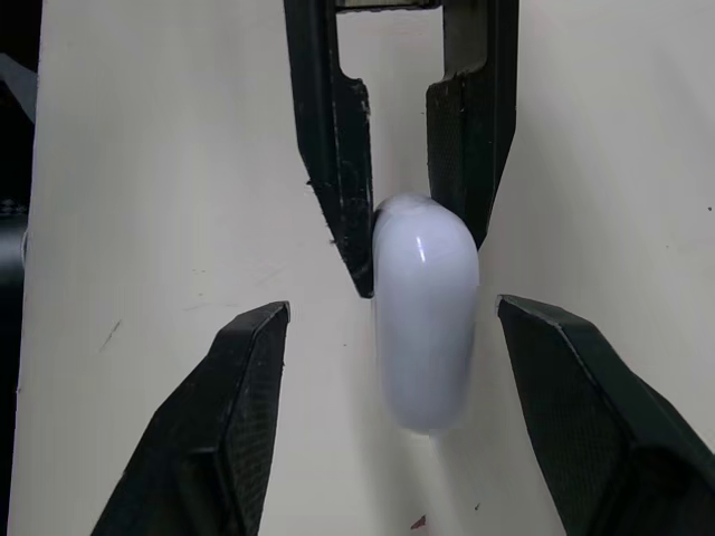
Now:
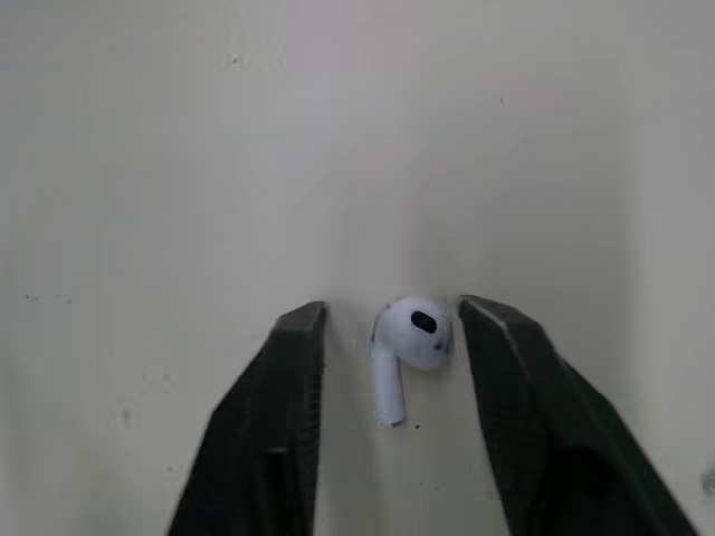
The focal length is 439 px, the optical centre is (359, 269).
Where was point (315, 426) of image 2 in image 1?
on the gripper
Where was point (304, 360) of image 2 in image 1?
on the gripper
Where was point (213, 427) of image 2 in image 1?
on the gripper
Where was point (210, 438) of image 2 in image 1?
on the gripper
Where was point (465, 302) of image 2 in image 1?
on the gripper
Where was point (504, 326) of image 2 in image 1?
on the gripper
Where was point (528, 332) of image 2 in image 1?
on the gripper
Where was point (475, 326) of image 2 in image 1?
on the gripper
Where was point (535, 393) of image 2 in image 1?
on the gripper
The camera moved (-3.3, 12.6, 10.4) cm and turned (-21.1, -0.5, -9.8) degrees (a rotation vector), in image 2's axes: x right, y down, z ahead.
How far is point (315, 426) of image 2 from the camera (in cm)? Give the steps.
In image 1: it moves with the camera, so can't triangulate
Depth ≈ 7.8 cm
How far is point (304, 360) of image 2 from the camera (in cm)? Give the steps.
In image 1: it moves with the camera, so can't triangulate
Depth ≈ 7.4 cm
